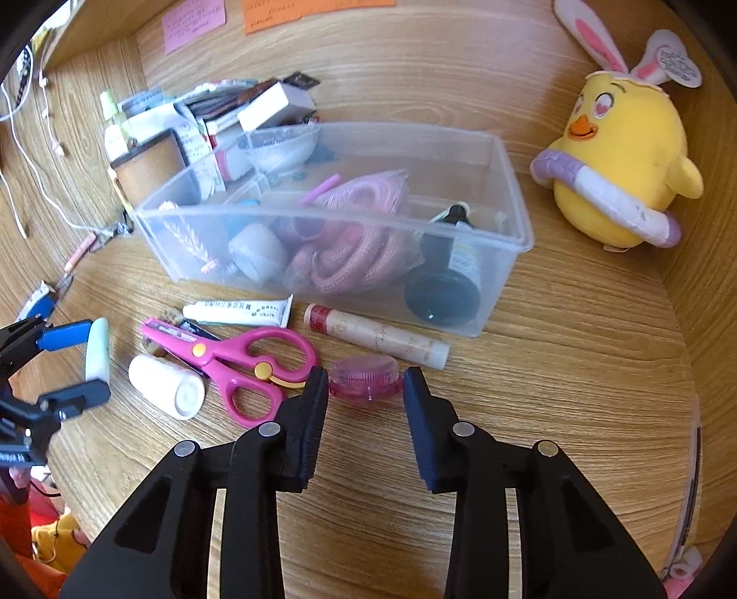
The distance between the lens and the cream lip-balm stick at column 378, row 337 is 14.9 centimetres.
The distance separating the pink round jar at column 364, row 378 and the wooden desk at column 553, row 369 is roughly 11.1 centimetres.
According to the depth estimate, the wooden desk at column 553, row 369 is 13.6 centimetres from the camera.
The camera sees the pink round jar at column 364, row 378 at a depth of 12.5 centimetres.
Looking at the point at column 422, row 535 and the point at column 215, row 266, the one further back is the point at column 215, row 266.
